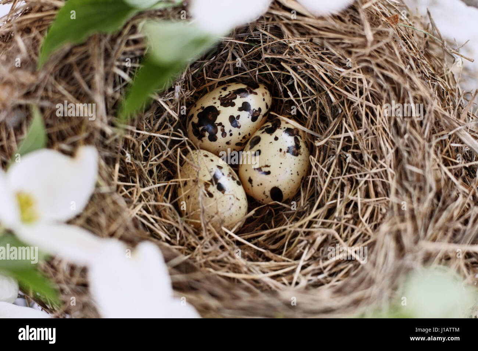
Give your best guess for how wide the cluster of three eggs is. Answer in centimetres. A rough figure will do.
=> 5
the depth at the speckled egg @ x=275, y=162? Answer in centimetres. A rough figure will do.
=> 20
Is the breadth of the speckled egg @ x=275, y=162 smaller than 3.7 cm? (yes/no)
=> yes
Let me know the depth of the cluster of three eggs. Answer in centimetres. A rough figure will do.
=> 21
